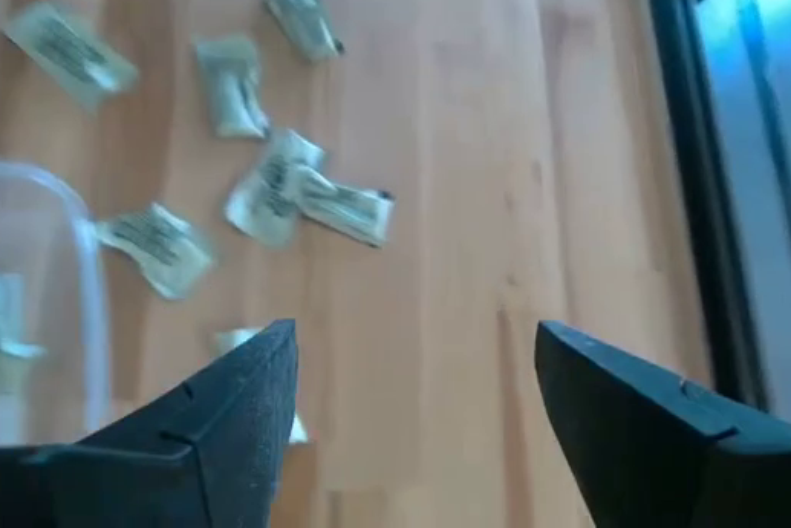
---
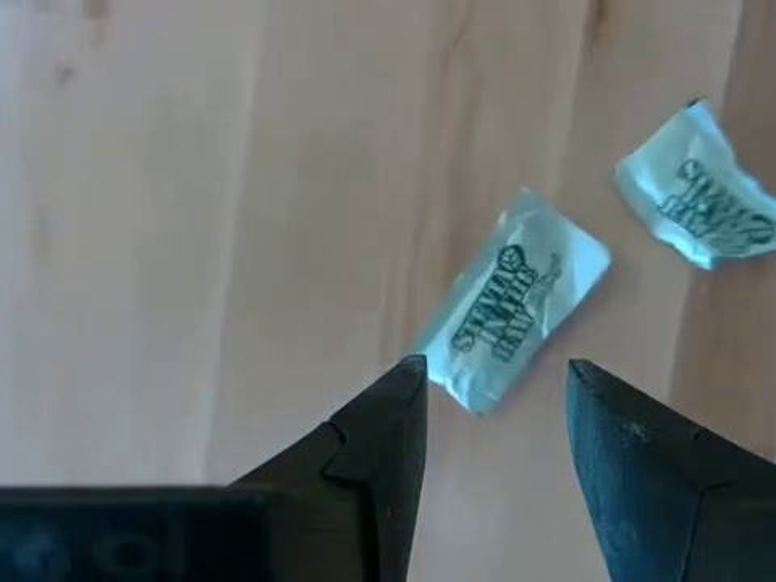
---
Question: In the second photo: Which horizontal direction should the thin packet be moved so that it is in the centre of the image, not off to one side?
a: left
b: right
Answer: a

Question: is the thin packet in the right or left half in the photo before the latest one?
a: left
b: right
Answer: a

